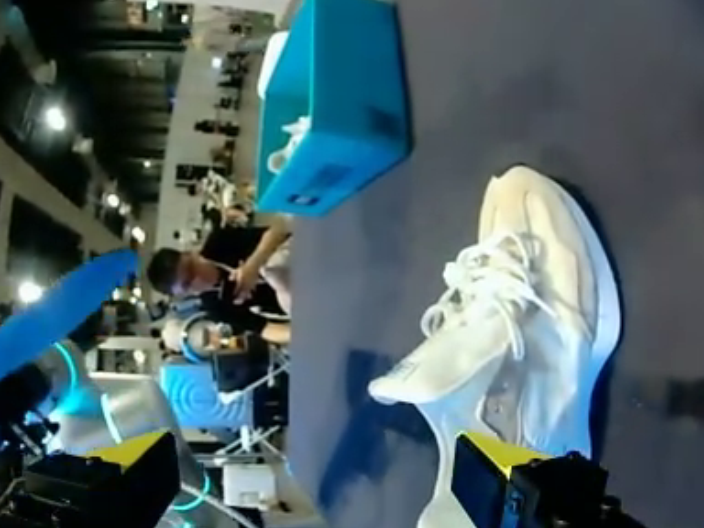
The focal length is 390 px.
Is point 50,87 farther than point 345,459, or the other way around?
point 50,87

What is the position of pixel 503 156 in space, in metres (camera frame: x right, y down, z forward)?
(0.148, -0.106, 0.346)

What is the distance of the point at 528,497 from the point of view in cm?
6.6

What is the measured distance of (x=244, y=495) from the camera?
360.6cm

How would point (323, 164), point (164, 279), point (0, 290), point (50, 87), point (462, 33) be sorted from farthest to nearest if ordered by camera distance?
point (50, 87)
point (0, 290)
point (164, 279)
point (323, 164)
point (462, 33)

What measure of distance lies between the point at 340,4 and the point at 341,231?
1.332 ft

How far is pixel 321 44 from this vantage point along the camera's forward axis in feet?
1.55

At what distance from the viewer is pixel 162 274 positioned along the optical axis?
1417 mm

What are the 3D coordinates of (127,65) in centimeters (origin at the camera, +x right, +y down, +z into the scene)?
(-435.3, -414.1, 605.5)

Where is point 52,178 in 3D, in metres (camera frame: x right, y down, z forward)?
(-5.715, -1.817, 5.697)

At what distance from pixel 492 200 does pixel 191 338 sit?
10.597 ft

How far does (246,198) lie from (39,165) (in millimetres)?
4261

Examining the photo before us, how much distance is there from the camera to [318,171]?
57.1cm

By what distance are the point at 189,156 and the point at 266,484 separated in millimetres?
5803

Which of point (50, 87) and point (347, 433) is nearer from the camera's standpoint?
point (347, 433)

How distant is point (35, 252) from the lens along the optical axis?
210.38 inches

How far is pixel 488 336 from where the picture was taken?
209 mm

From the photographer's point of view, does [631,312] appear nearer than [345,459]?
Yes

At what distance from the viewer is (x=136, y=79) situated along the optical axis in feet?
20.57

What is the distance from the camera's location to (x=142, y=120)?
21.593 feet

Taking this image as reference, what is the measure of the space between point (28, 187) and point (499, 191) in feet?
25.09

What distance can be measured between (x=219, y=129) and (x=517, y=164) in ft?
24.29

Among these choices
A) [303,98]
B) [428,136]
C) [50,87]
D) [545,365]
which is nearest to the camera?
[545,365]
